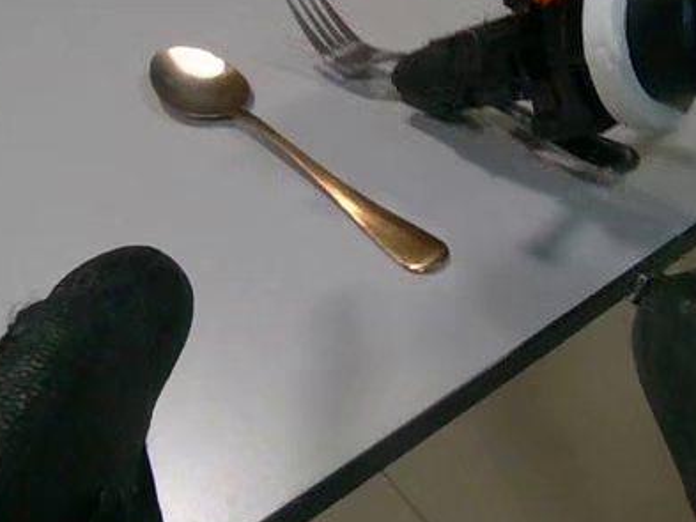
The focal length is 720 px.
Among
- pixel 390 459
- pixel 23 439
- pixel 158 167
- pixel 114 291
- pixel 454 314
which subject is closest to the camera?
pixel 23 439

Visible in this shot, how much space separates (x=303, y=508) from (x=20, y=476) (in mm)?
151

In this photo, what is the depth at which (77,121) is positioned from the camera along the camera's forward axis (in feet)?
1.10

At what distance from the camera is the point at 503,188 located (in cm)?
28.6

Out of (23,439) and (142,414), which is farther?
(142,414)

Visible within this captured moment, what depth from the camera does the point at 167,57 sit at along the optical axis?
0.34 m

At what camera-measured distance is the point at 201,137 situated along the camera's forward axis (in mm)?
320

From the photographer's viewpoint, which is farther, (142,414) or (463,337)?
(463,337)

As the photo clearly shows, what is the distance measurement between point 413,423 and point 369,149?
133mm

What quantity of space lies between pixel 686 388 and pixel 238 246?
0.668 feet

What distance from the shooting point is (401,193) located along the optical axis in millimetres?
287

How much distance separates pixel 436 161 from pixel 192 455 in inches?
6.06

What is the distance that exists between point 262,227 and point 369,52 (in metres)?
0.13

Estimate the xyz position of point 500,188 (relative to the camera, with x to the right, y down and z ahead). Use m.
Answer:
(0.060, -0.029, 0.286)

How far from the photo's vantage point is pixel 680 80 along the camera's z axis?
0.686 ft

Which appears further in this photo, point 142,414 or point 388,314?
point 388,314

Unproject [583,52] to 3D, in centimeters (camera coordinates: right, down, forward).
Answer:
(7.5, -6.6, 22.6)

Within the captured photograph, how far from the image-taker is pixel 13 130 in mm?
333

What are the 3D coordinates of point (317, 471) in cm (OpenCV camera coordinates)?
(-0.8, 6.0, 20.9)

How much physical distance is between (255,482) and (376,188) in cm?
12.9

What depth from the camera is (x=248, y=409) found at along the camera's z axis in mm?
224

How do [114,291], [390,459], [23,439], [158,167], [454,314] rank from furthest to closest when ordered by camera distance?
[158,167]
[454,314]
[390,459]
[114,291]
[23,439]

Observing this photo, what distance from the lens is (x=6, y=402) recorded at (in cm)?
6.3
